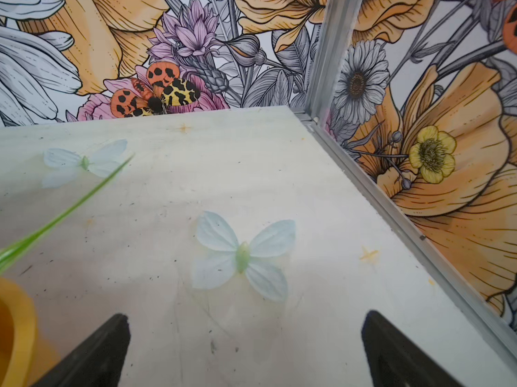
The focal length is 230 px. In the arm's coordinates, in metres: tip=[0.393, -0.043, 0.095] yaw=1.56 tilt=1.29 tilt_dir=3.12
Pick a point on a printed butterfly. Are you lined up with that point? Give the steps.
Printed butterfly: at (242, 256)
Spot straight below the gripper: (240, 376)
Error right in the picture ≈ 0.001 m
Error up in the picture ≈ 0.088 m
Picture right, in the arm's axes = (cos(yaw), sin(yaw)) = (cos(1.56), sin(1.56)) = (0.011, 1.000)
Picture up, in the arm's axes = (-sin(yaw), cos(yaw)) = (-1.000, 0.011)
Move = error right × picture right + error up × picture up = 0.001 × (0.011, 1.000) + 0.088 × (-1.000, 0.011) = (-0.088, 0.002) m
New position = tip + move = (0.393, -0.043) + (-0.088, 0.002) = (0.305, -0.041) m
Distance to move = √((-0.088)² + 0.002²) = 0.088 m
Lined up (within 0.02 m)? 0.088 ≥ 0.02, so no
